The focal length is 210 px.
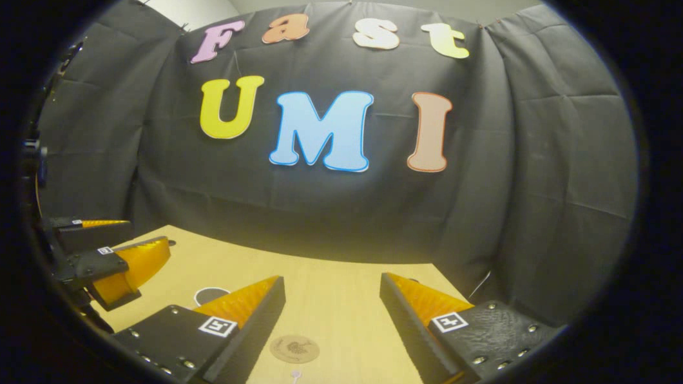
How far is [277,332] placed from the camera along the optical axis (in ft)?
1.087

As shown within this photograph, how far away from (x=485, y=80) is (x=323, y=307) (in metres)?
1.093

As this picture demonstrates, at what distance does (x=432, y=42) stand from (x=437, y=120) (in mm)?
453

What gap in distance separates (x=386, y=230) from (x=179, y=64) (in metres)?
1.398

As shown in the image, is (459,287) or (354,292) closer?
(354,292)

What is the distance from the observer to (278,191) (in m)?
0.742

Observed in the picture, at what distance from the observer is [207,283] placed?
0.429m

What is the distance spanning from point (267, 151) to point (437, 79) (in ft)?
2.421

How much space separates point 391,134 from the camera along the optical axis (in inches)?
26.01

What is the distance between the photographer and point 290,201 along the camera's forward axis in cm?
74.2

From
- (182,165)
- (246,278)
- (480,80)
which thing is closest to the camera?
(246,278)

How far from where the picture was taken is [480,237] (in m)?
0.660

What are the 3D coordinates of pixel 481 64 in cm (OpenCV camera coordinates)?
(63.7, -62.2, 57.9)

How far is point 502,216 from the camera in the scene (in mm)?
636

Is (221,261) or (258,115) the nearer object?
(221,261)

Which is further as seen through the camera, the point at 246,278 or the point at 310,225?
the point at 310,225

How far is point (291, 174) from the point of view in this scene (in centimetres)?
72.8

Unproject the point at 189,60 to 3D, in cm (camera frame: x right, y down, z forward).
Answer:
(-79.2, -77.4, 62.9)

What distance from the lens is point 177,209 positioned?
0.738m

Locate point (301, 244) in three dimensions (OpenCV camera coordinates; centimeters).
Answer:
(-15.3, 23.1, 76.2)

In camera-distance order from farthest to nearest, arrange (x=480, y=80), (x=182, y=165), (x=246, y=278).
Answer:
(x=182, y=165) > (x=480, y=80) > (x=246, y=278)

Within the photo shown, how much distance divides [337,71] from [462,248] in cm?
90.7

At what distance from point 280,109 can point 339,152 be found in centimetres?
29.8
